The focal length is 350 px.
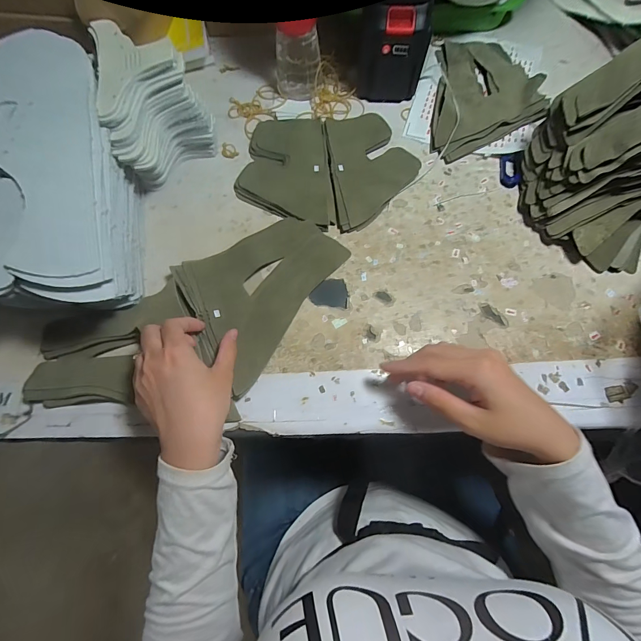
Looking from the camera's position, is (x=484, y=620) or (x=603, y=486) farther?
(x=603, y=486)

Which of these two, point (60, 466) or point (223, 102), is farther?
point (60, 466)

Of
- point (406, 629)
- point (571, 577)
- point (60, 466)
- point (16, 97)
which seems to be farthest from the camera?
point (60, 466)

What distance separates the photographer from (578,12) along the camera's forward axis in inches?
19.38

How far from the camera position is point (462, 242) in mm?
397

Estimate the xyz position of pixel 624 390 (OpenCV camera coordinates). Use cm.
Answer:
(29.2, 6.8, 33.7)

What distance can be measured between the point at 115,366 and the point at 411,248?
33.9 cm

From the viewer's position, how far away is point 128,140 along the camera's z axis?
1.119 ft

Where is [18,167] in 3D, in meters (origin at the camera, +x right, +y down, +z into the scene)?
(-0.259, -0.131, 0.299)

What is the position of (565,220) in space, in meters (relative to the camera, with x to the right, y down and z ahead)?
(0.261, -0.106, 0.372)

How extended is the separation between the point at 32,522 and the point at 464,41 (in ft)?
5.785

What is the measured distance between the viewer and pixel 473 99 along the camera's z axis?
1.457 feet

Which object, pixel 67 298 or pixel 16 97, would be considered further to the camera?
pixel 16 97

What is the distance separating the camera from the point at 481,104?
1.445ft

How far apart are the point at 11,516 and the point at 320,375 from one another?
1.484m

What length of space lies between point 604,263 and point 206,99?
1.698 feet

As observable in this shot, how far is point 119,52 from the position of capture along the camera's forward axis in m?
0.348

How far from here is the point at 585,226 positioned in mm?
376

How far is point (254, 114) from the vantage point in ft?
1.513

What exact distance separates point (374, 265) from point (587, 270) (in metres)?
0.228

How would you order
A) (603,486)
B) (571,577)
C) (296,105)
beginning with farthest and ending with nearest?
(296,105) > (571,577) > (603,486)

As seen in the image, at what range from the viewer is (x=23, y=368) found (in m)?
0.358

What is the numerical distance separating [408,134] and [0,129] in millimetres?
427
